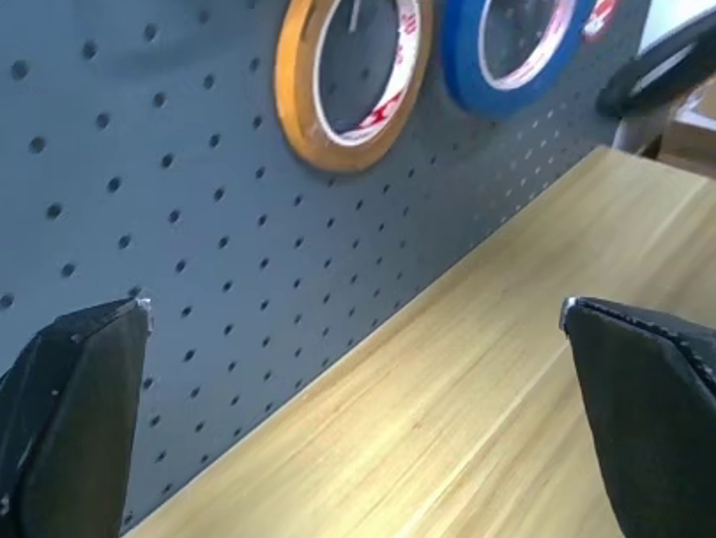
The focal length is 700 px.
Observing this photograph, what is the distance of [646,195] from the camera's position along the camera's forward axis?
23.58 inches

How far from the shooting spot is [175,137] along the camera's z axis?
9.96 inches

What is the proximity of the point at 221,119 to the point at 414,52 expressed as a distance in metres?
0.12

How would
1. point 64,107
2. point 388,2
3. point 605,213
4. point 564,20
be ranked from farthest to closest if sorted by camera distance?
point 605,213 > point 564,20 > point 388,2 > point 64,107

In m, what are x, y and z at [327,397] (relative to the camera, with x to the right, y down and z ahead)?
(-0.018, 0.073, 0.394)

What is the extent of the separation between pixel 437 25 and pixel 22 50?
0.23m

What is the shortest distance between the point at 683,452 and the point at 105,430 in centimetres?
6.6

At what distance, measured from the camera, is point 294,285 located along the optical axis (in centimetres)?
35.6

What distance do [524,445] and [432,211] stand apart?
15.1cm

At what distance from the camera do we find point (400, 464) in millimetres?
362

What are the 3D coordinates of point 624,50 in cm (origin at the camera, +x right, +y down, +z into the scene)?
(23.1, -19.1, 62.0)

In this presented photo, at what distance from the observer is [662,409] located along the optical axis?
84 mm

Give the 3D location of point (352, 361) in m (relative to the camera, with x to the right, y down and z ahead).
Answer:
(-0.004, 0.056, 0.418)

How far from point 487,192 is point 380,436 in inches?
8.08

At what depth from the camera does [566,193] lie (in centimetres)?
59.2

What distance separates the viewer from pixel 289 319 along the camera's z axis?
0.36 m

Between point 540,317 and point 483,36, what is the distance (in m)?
0.18

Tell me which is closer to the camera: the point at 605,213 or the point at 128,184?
the point at 128,184

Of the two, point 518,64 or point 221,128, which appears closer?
point 221,128

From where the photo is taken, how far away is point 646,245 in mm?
540

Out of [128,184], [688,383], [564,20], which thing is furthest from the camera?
[564,20]

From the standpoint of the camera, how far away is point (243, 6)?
254mm

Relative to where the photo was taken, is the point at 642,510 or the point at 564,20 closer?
the point at 642,510
